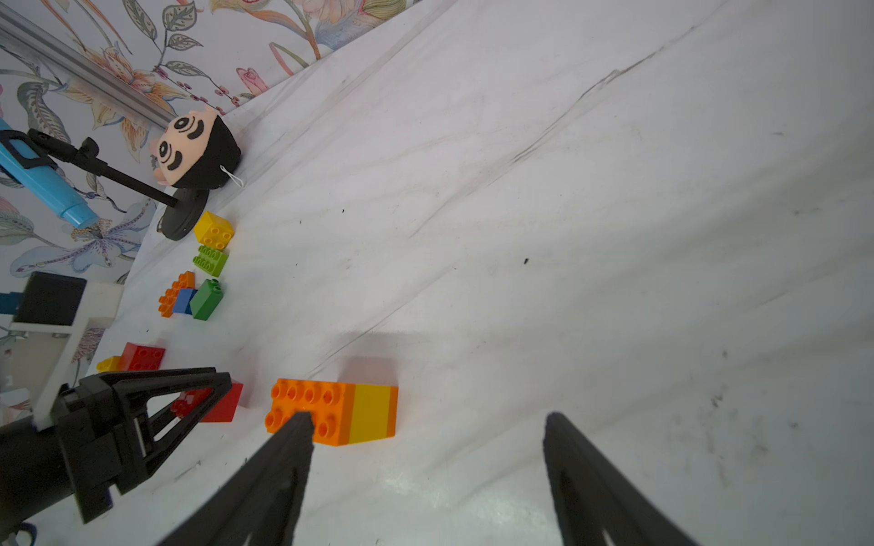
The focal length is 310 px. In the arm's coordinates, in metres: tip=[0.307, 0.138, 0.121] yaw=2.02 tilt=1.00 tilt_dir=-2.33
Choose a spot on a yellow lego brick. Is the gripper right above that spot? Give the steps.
Yellow lego brick: at (214, 232)
Where the gripper would land: (518, 428)
Error right in the image ~ -0.376 m
Error up in the image ~ 0.211 m
Image right, in the arm's axes = (cos(yaw), sin(yaw)) = (cos(2.02), sin(2.02)) = (-0.434, 0.901)
Image up, in the arm's axes = (-sin(yaw), cos(yaw)) = (-0.901, -0.434)
Move = error right * image right + error up * image up = -0.376 * (-0.434, 0.901) + 0.211 * (-0.901, -0.434) = (-0.027, -0.430) m
New position = tip + move = (0.307, 0.138) + (-0.027, -0.430) = (0.280, -0.292) m
Length of the move = sqrt((-0.027)**2 + (-0.430)**2) = 0.431 m
Lined up (within 0.02 m)? 0.431 >= 0.02, so no
